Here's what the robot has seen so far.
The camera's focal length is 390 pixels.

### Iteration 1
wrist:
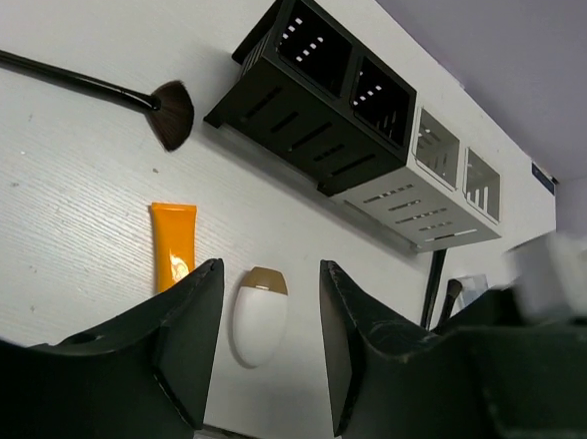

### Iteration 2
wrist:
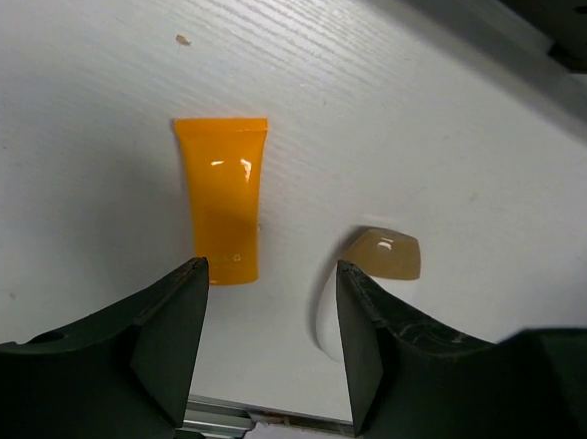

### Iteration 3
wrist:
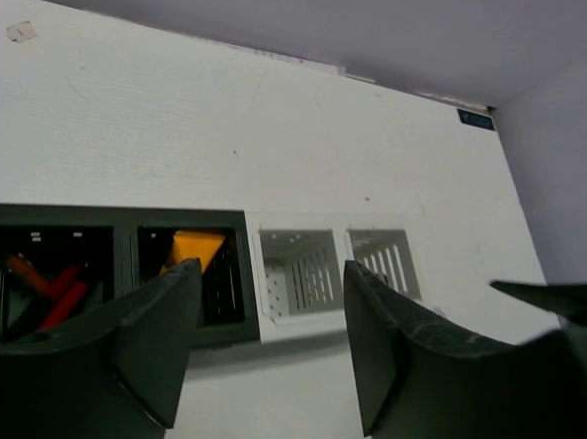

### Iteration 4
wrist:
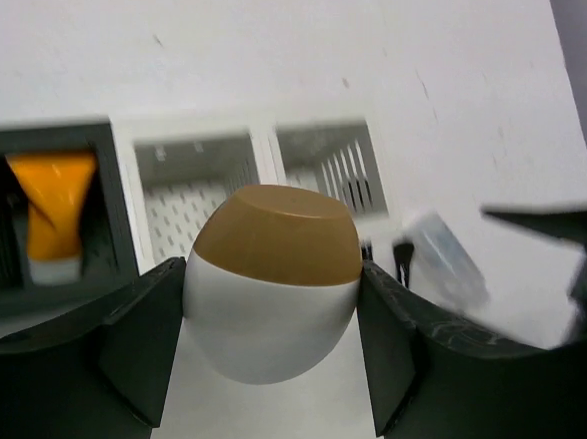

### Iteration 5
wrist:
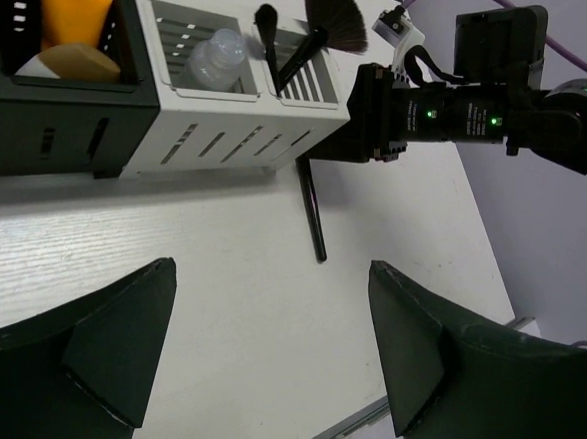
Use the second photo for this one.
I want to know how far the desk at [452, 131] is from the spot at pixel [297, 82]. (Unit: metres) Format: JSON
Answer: {"estimate_m": 0.101}
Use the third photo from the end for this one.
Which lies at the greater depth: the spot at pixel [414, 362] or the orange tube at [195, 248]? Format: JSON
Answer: {"estimate": "orange tube at [195, 248]"}
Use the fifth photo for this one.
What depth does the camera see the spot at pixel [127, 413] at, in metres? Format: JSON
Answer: {"estimate_m": 0.105}
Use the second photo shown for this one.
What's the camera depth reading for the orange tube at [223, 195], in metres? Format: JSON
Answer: {"estimate_m": 0.204}
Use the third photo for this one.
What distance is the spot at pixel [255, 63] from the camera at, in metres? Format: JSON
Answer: {"estimate_m": 0.563}
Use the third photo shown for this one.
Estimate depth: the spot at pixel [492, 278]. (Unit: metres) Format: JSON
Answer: {"estimate_m": 0.659}
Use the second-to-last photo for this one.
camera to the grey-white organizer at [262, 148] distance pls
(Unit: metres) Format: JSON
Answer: {"estimate_m": 0.265}
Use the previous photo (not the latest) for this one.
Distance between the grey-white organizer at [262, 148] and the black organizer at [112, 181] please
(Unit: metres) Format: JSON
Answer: {"estimate_m": 0.097}
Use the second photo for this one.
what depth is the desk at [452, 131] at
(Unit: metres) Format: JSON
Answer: {"estimate_m": 0.237}
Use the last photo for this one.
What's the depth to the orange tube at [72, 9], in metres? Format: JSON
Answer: {"estimate_m": 0.258}
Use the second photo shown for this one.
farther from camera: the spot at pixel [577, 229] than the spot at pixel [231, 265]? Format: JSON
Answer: {"estimate": true}
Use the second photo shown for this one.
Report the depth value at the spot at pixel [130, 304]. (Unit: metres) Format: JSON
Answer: {"estimate_m": 0.097}
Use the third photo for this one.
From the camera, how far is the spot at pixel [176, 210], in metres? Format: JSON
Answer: {"estimate_m": 0.301}
